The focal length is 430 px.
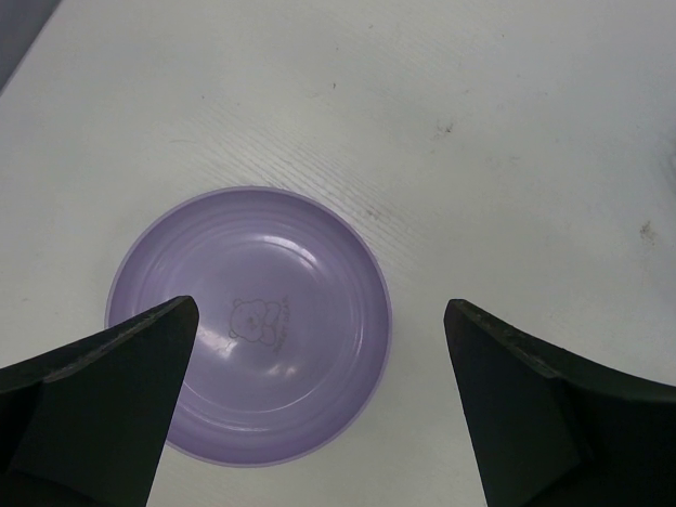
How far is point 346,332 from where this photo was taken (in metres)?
0.318

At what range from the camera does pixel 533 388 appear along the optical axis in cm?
8.4

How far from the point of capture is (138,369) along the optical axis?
107 mm

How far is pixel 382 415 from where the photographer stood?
32.8 centimetres

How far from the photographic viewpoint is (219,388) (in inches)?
12.23

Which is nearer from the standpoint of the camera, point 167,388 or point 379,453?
point 167,388

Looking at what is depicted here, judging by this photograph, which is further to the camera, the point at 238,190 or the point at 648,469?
the point at 238,190

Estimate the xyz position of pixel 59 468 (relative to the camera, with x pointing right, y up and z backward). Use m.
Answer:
(-0.051, -0.040, -0.077)

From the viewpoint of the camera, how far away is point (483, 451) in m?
0.113

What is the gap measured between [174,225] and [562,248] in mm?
301

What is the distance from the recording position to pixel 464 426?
1.100ft

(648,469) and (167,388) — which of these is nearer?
(648,469)

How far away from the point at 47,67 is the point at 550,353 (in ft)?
1.203

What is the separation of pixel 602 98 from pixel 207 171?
0.322 m

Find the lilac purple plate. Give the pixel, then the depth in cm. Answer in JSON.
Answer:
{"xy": [249, 327], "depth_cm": 31.4}

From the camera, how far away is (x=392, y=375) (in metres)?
0.329

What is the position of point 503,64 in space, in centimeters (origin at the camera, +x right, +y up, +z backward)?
(13.2, 15.0, -33.6)

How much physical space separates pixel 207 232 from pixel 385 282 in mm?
138
